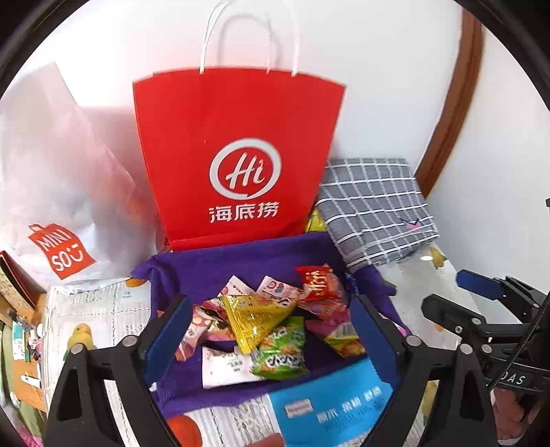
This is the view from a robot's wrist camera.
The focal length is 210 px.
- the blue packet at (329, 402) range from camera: 16 cm.
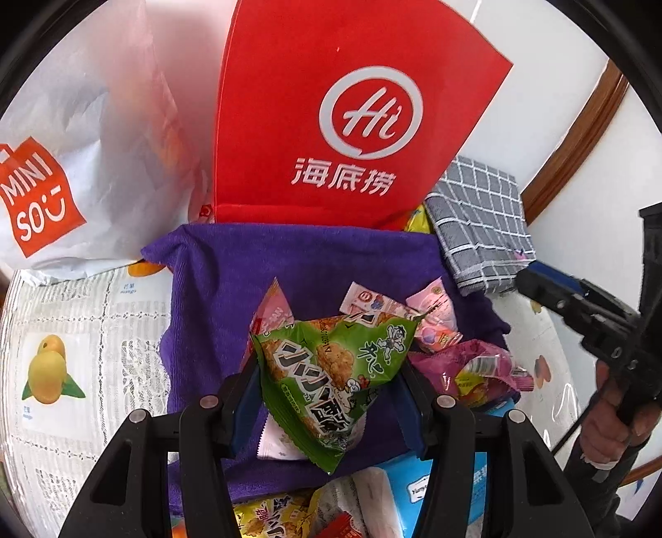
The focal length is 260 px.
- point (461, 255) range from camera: 27 cm.
